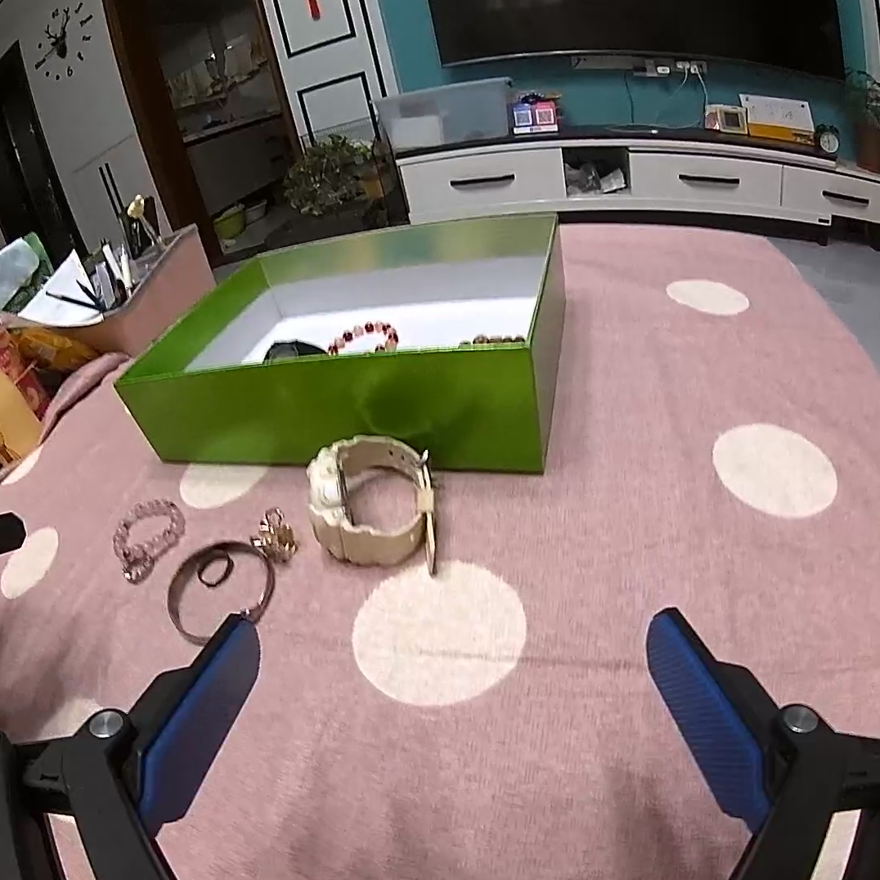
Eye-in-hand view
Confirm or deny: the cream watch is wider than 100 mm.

no

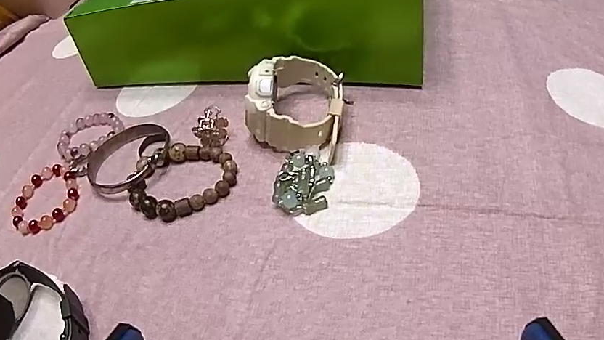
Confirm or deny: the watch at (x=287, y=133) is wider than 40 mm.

yes

